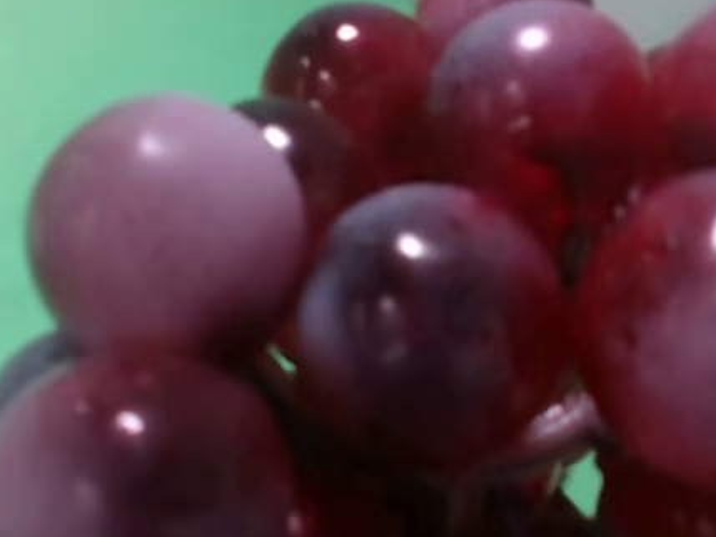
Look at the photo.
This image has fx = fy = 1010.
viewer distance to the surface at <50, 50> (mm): 506
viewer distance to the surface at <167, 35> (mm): 529
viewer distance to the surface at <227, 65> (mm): 519
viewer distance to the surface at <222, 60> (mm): 522
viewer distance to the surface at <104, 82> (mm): 496
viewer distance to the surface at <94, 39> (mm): 517
